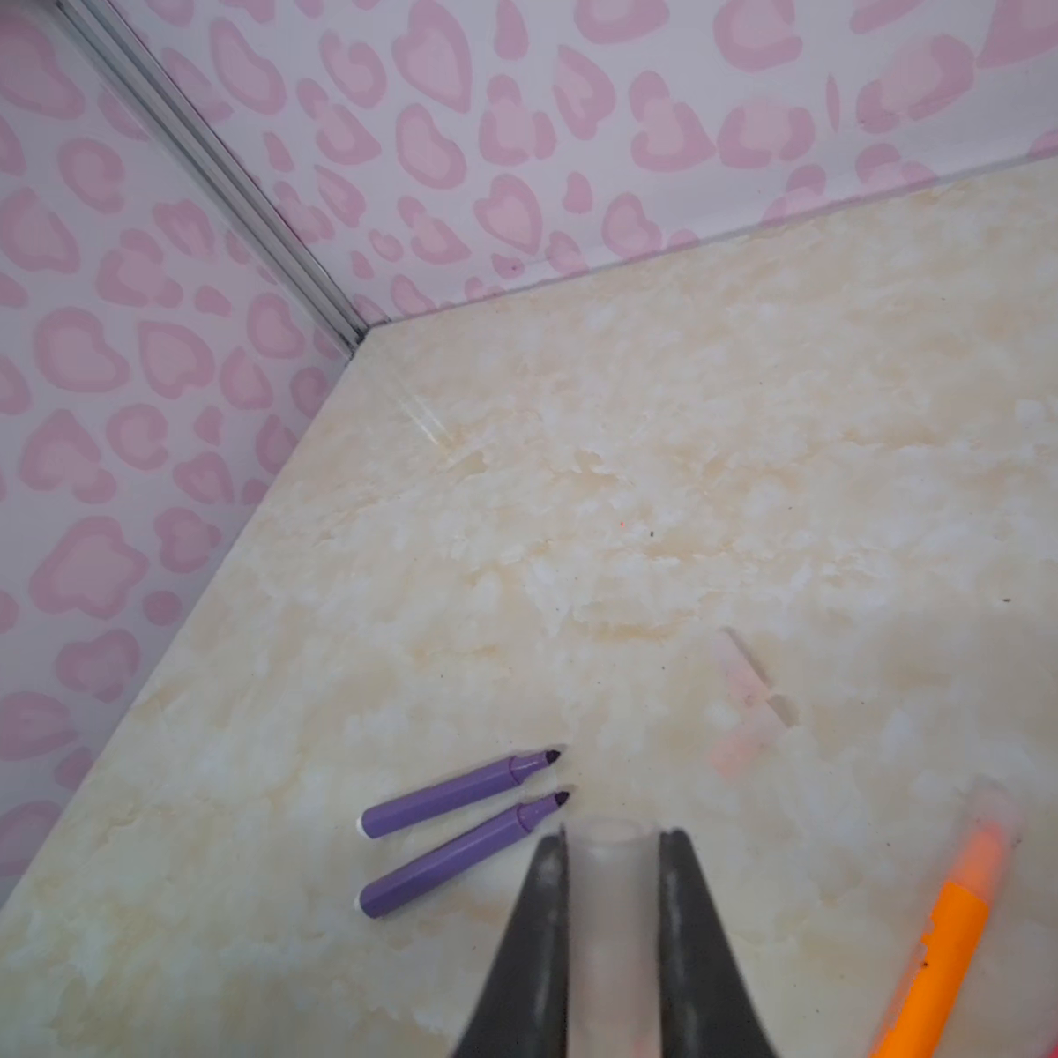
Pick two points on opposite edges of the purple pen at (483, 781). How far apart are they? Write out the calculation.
Actual size ≈ 12.0 cm
Endpoints: (359, 827), (560, 754)
Apparent size = √((560 − 359)² + (827 − 754)²) = 214 px
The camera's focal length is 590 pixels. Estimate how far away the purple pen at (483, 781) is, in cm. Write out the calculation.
Distance from the camera = focal length × actual size ÷ apparent size = 590 × 12.0 ÷ 214 = 33.1 cm
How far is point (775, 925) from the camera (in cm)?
23.4
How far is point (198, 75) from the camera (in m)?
0.57
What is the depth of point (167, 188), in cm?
60.4
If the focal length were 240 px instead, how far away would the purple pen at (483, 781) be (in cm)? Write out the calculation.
Distance from the camera = focal length × actual size ÷ apparent size = 240 × 12.0 ÷ 214 = 13.5 cm
